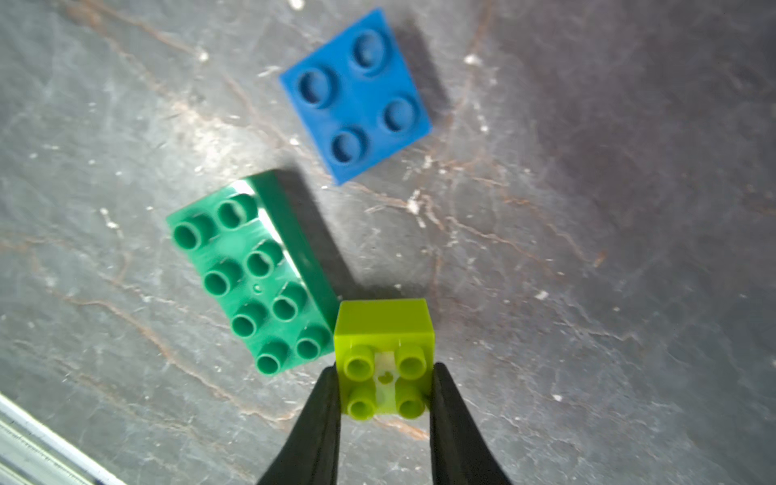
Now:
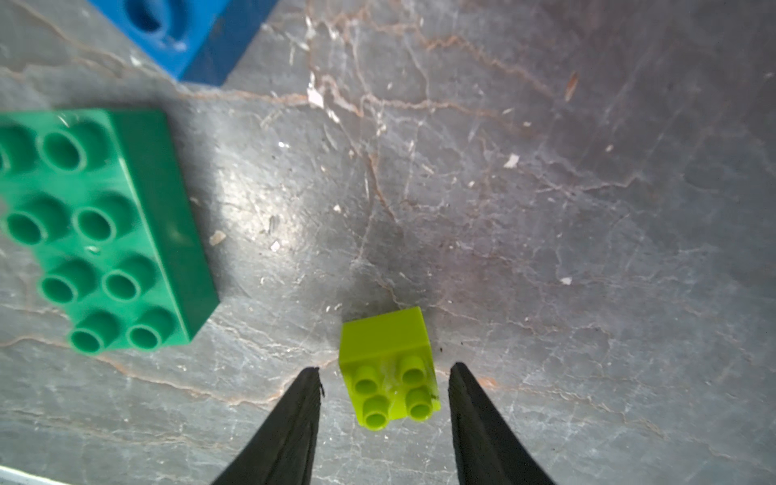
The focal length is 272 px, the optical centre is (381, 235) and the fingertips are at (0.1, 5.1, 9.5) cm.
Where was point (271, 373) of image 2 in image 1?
[290, 397]
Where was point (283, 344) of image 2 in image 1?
[311, 376]
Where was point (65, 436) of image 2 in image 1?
[86, 394]
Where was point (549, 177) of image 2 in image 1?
[566, 315]
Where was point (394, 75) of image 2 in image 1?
[475, 210]
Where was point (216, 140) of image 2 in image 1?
[327, 210]
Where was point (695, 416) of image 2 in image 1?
out of view
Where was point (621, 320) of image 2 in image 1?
[593, 443]
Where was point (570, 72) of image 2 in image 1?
[601, 248]
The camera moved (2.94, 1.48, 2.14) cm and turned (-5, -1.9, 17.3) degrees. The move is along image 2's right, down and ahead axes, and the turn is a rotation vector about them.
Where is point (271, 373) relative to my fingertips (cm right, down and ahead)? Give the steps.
In image 1: (290, 397)
Lens distortion: small
Without the rotation = (290, 397) rotated by (5, 1.9, -17.3) degrees = (350, 383)
Parallax in x = 350 - 271 = 79 px
Pixels from centre = 350 - 381 = -31 px
Depth = (focal length * move right - pixels from centre * move ahead) / parallax = (272 * 2.94 - (-31) * 2.14) / 79 = (799.68 - (-66.34)) / 79 = 866.02 / 79 = 11.0 cm
Right of the camera ≈ -4.5 cm
Down from the camera ≈ 5.2 cm
Offset = (right, down, depth) - fingertips = (-4.5, 5.2, 11.0) - (0.1, 5.1, 9.5) = (-4.6, 0.1, 1.5) cm
If I closed now, would that point be between the fingertips? maybe
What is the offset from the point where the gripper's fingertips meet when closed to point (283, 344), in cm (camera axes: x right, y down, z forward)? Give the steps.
In image 1: (311, 376)
Lens distortion: small
Without the rotation = (311, 376) rotated by (5, 1.9, -17.3) degrees = (363, 359)
Parallax in x = 363 - 283 = 80 px
Pixels from centre = 363 - 381 = -18 px
Depth = (focal length * move right - pixels from centre * move ahead) / parallax = (272 * 2.94 - (-18) * 2.14) / 80 = (799.68 - (-38.52)) / 80 = 838.2 / 80 = 10.5 cm
Right of the camera ≈ -3.8 cm
Down from the camera ≈ 3.9 cm
Offset = (right, down, depth) - fingertips = (-3.8, 3.9, 10.5) - (0.1, 5.1, 9.5) = (-3.9, -1.2, 1.0) cm
If I closed now, would that point be between the fingertips? maybe
